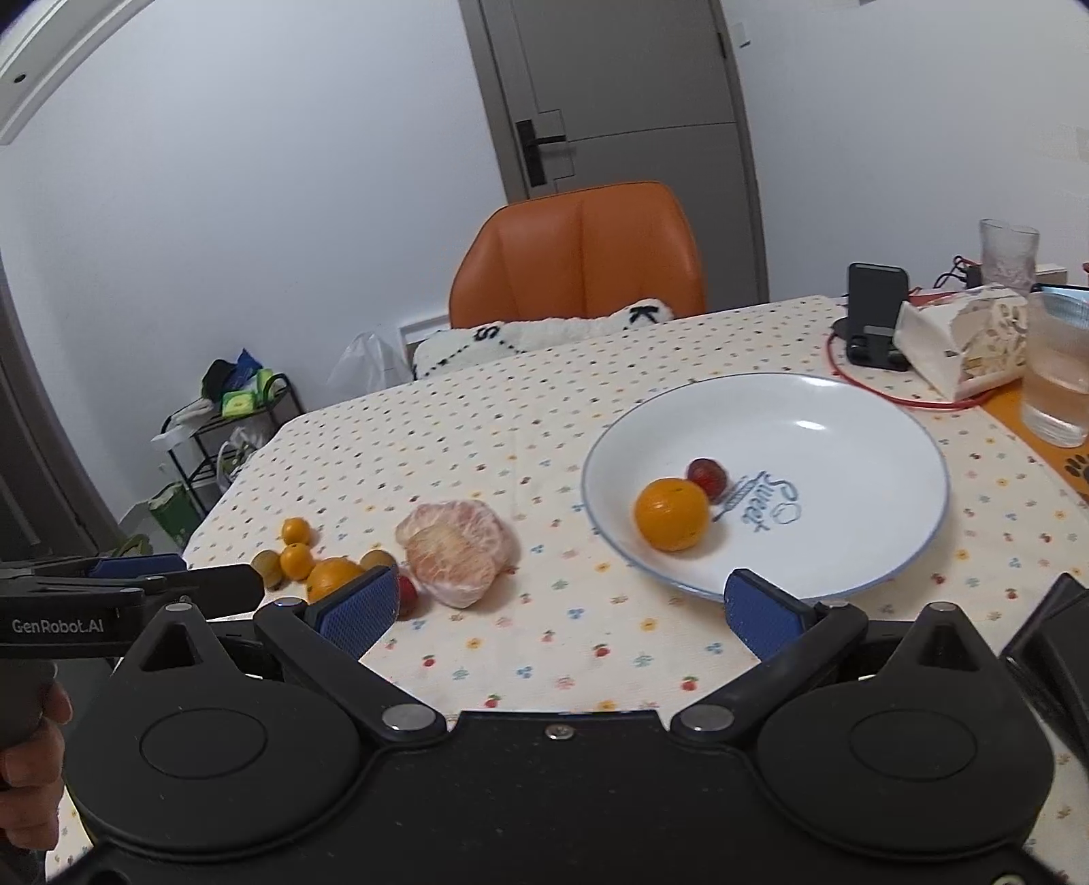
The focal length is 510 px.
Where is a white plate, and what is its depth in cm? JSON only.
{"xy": [837, 495], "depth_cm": 26.8}
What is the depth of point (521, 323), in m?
0.86
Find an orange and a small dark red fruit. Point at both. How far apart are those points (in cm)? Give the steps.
Orange: at (671, 508), depth ~ 25.1 cm
Small dark red fruit: at (705, 471), depth ~ 28.5 cm
Offset across the image ~ 3.3 cm
Depth offset = 28.5 - 25.1 = 3.4 cm
Total distance = sqrt(offset across the image**2 + depth offset**2) = sqrt(3.3**2 + 3.4**2) = 4.7 cm
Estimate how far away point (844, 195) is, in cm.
108.0
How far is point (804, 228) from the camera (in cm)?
136.3
